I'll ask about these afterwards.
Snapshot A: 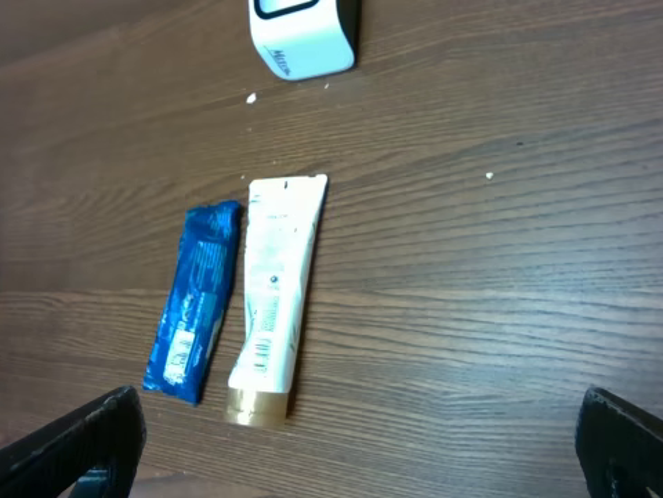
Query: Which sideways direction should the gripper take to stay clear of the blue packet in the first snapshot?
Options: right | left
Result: right
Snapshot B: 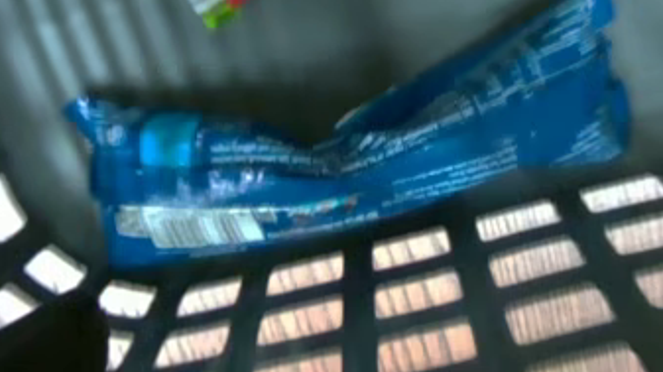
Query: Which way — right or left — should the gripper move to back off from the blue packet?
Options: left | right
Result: right
